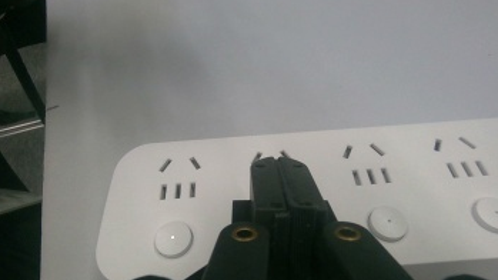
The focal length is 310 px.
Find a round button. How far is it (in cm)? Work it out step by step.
Location: (174, 233)
Edges: (154, 240), (191, 240)
Apparent size = 191 - 154 = 37 px
Actual size ≈ 1.5 cm
Distance = focal length * actual size / apparent size = 310 * 1.5 / 37 = 12.6 cm
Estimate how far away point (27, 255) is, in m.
0.224
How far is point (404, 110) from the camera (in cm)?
20.1
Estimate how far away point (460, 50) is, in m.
0.234
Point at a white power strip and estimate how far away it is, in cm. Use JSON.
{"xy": [438, 183], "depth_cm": 13.2}
